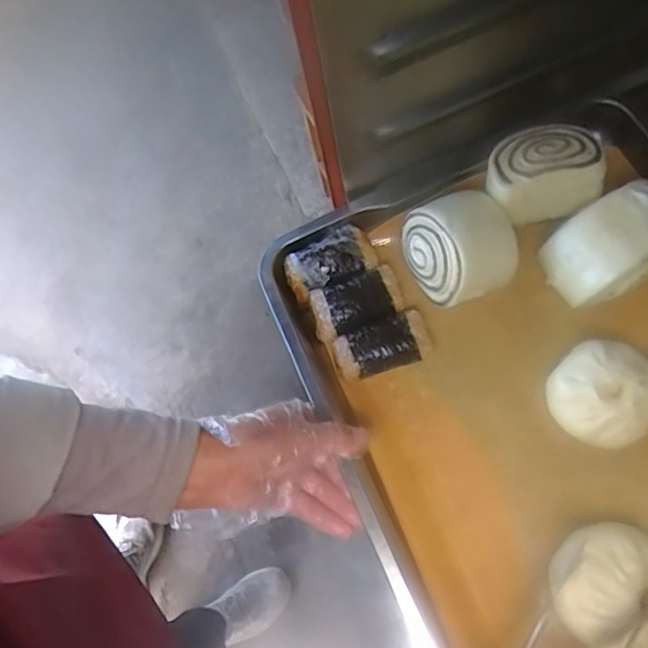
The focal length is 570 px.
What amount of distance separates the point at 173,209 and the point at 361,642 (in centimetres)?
100.5

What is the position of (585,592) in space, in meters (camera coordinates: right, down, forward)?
(0.190, 0.194, 0.411)

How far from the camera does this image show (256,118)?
1432 millimetres

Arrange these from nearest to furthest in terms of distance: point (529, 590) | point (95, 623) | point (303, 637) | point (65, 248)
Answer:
point (529, 590)
point (95, 623)
point (303, 637)
point (65, 248)

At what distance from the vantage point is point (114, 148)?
4.517 ft

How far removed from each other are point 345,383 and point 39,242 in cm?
117.0

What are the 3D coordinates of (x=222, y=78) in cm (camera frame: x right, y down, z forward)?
(-26.3, -63.7, 147.2)

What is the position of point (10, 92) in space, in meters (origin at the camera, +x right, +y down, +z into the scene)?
(-0.794, -0.588, 1.438)

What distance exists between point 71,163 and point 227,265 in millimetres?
528

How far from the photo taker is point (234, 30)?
148.4cm

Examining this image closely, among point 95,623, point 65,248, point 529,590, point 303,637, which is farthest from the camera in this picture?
point 65,248

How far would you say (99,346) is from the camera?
1293 millimetres

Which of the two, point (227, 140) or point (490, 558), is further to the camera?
point (227, 140)

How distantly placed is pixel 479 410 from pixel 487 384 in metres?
0.025

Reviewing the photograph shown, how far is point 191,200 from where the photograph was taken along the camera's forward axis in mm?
1317

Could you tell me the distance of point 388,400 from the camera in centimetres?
50.6

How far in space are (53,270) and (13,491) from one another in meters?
1.138

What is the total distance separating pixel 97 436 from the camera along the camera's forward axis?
0.374m

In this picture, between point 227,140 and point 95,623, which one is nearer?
point 95,623

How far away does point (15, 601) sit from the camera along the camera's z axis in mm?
554

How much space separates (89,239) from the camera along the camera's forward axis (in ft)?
4.503

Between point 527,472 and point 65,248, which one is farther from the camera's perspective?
point 65,248

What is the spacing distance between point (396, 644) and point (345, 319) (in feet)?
2.801
